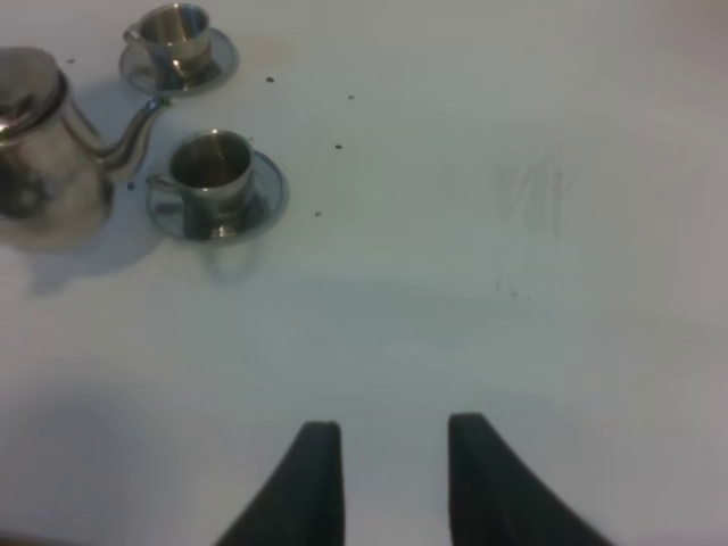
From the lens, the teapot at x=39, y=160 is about 37 cm away.
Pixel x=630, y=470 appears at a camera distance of 11 cm.
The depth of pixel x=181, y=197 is 48 cm.
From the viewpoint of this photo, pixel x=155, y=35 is 59 cm away.
